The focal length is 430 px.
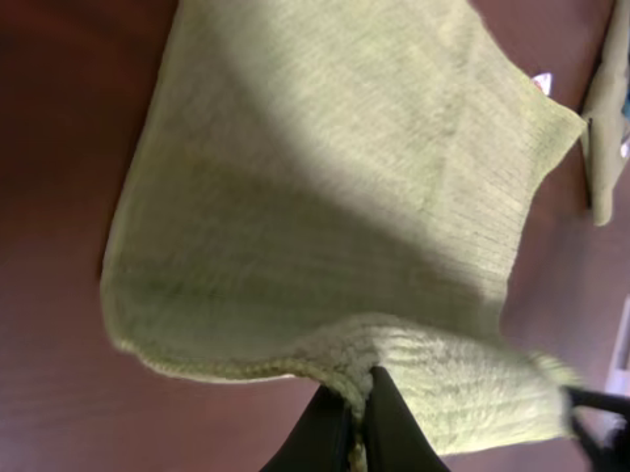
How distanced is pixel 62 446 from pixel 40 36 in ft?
0.37

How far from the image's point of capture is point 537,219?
14.37 inches

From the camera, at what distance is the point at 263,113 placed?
152 mm

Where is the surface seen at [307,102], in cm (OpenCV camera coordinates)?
(-0.2, -5.1, 16.3)

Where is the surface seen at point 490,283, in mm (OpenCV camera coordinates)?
(131, 36, 307)

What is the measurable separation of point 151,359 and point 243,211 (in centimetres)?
5.7

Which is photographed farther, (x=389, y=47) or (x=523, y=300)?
(x=523, y=300)

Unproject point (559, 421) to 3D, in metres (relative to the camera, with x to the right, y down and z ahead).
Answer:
(0.165, 0.126, 0.271)

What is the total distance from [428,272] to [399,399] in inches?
6.97

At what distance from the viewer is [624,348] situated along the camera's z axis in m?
0.91

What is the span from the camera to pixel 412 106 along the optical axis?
211 mm

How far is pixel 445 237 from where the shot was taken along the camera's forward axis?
251 mm

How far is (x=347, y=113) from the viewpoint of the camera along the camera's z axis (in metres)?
0.18

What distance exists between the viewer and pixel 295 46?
15.5cm

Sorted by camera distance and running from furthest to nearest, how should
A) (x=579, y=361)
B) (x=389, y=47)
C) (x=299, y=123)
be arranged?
(x=579, y=361) > (x=389, y=47) > (x=299, y=123)

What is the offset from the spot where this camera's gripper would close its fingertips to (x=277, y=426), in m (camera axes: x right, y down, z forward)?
(-0.024, 0.051, 0.096)

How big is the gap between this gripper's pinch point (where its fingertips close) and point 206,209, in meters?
0.08

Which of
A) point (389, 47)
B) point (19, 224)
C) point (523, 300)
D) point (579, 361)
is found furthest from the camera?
point (579, 361)

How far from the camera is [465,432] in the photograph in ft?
0.71

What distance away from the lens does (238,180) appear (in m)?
0.15

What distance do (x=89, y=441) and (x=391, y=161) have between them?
0.16 meters

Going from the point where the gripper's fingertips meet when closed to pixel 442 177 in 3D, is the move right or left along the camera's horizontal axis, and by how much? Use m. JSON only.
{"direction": "right", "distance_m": 0.066}

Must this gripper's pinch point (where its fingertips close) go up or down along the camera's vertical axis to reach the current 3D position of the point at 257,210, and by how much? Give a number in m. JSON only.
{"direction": "up", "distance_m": 0.043}

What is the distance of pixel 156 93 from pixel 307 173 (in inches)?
2.44

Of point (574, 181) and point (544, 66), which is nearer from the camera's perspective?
point (544, 66)

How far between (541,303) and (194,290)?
38.9 centimetres

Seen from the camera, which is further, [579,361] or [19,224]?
[579,361]
